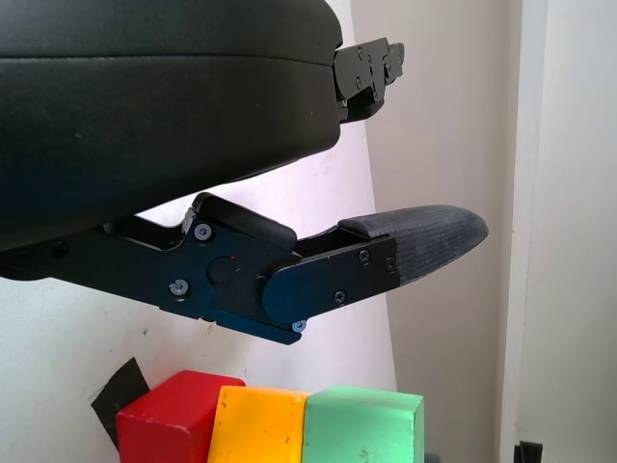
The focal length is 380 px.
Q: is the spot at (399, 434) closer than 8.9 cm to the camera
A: nope
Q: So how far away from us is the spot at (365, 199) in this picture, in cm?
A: 58.6 cm
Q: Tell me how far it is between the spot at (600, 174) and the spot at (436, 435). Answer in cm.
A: 62.7 cm
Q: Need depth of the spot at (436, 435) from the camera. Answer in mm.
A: 831 mm
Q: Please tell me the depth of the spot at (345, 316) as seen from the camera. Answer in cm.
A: 50.6 cm
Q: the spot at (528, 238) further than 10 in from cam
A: yep
